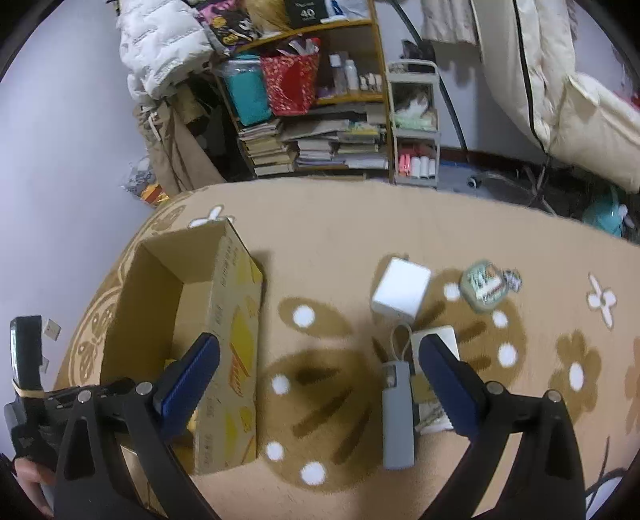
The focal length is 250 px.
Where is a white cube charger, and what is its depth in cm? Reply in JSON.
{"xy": [400, 289], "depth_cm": 25.6}
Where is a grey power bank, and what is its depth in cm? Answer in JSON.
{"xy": [397, 416], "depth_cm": 18.5}
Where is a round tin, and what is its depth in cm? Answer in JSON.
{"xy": [485, 289], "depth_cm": 22.7}
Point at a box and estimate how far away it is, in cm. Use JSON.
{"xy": [236, 319], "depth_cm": 23.0}
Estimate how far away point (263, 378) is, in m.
0.250
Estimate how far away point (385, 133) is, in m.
0.898
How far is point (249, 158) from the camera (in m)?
1.087
